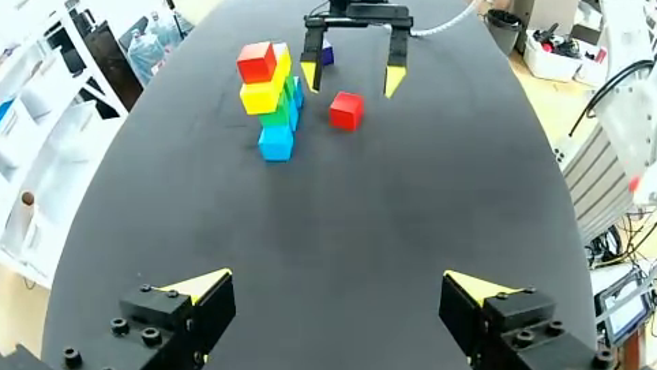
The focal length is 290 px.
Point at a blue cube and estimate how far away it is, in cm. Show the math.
Position in the image: (276, 137)
Edge pixels: (258, 143), (293, 143)
Size in pixels = 293 - 258 = 35 px
Actual size ≈ 4.0 cm
Depth = focal length · actual size / size in pixels = 290 · 4.0 / 35 = 33.1 cm
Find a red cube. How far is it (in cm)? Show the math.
Position in the image: (345, 109)
Edge pixels: (342, 129), (350, 93)
Size in pixels = √((350 - 342)² + (129 - 93)²) = 37 px
Actual size ≈ 4.4 cm
Depth = focal length · actual size / size in pixels = 290 · 4.4 / 37 = 34.5 cm
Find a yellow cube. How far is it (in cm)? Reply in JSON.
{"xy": [261, 96], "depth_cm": 26.9}
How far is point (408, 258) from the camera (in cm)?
24.7
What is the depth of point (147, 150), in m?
0.367
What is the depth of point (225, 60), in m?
0.482
